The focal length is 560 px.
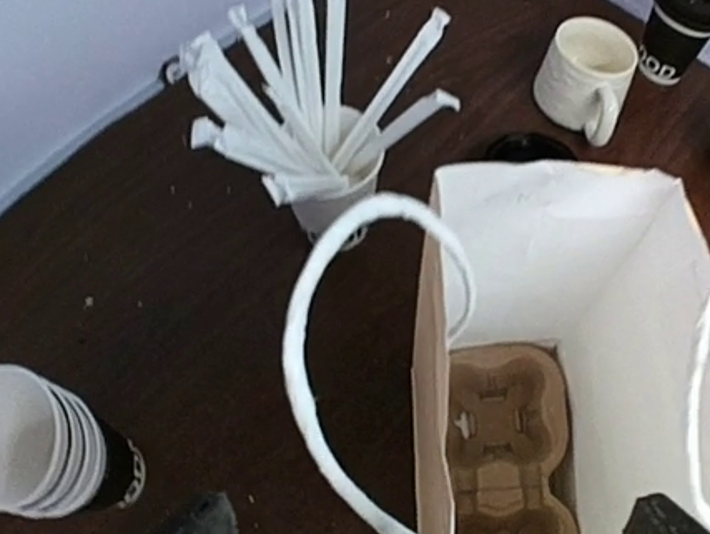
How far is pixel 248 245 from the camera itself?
0.512 metres

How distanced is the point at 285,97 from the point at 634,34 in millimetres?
516

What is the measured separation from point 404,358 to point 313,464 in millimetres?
115

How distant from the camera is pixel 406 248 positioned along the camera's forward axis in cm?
50.2

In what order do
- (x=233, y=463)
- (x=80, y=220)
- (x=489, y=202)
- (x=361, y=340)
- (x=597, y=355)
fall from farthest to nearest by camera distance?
(x=80, y=220)
(x=361, y=340)
(x=233, y=463)
(x=597, y=355)
(x=489, y=202)

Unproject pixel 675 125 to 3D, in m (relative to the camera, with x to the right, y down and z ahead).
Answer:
(0.368, -0.162, 0.556)

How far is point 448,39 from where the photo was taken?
24.64 inches

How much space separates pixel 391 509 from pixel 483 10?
1.922 ft

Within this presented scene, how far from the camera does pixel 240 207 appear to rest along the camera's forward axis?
53.1 cm

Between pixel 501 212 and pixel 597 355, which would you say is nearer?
pixel 501 212

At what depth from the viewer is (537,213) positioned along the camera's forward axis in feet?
0.818

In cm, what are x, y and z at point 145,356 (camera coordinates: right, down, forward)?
(-18.5, 7.9, 46.8)

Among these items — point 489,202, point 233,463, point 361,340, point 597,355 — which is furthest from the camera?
point 361,340

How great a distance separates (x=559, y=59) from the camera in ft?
1.644

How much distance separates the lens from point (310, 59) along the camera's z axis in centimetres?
38.7

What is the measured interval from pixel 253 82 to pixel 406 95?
17.5 cm

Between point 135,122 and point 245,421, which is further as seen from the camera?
point 135,122

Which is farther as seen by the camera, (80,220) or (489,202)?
(80,220)

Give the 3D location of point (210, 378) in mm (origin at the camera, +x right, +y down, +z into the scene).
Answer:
(-123, 94, 458)

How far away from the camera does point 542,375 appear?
1.316 feet

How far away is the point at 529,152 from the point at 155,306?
1.251ft

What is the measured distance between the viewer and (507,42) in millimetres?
621

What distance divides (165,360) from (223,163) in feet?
0.679
